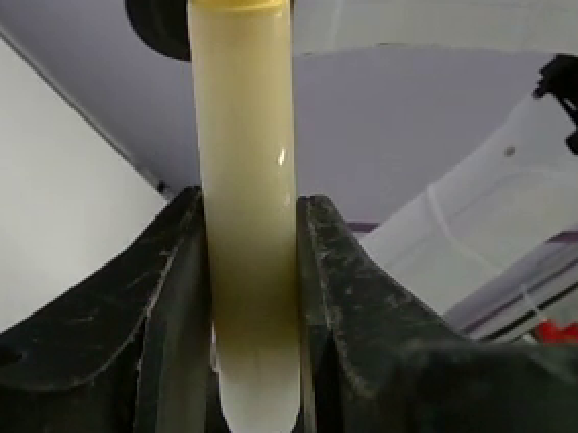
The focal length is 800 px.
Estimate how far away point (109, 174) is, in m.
0.689
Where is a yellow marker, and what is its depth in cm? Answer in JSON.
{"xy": [237, 5], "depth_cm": 10.7}
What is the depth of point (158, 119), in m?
0.772
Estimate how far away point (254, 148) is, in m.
0.117
